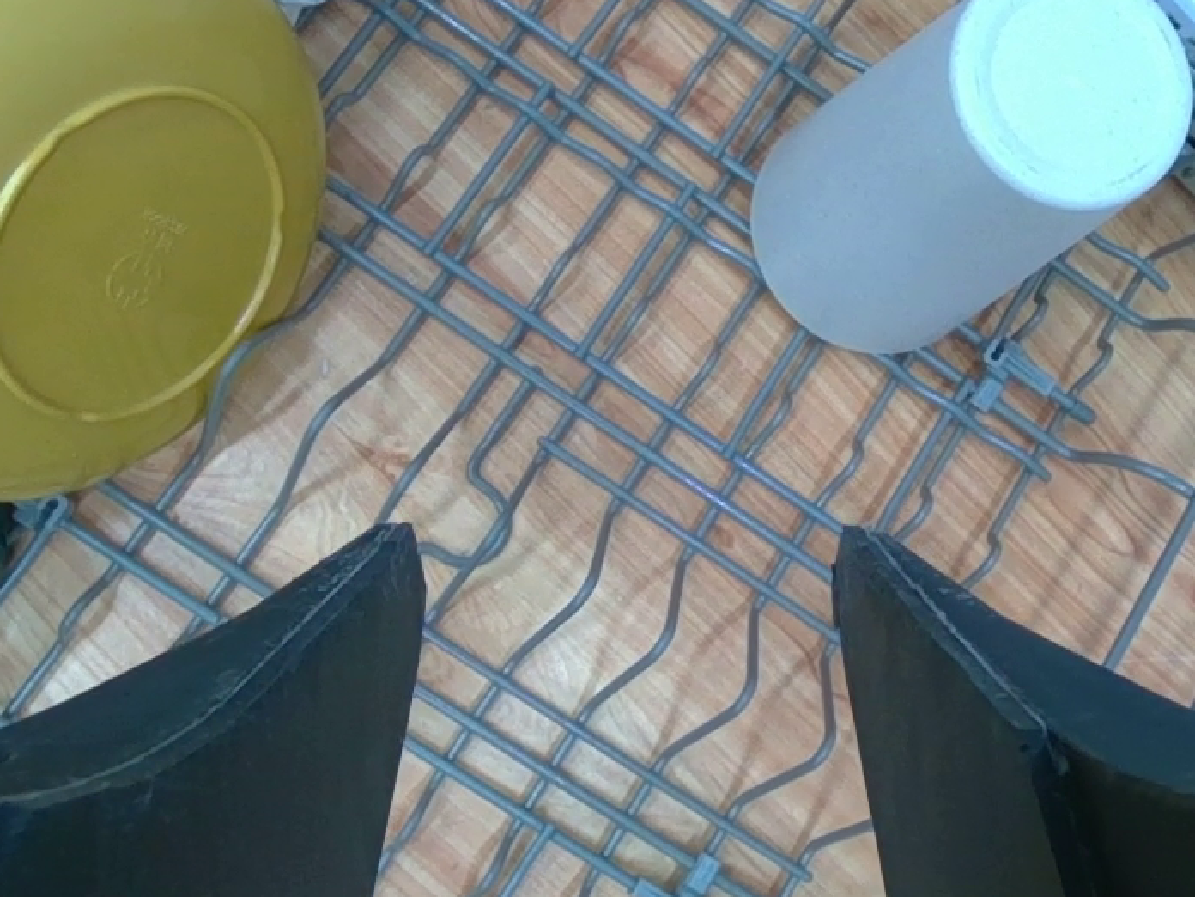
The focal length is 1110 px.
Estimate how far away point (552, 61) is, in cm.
37.9
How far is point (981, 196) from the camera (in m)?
0.257
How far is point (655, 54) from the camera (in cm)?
38.6
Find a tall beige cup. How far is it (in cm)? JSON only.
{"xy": [970, 148], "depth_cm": 25.0}
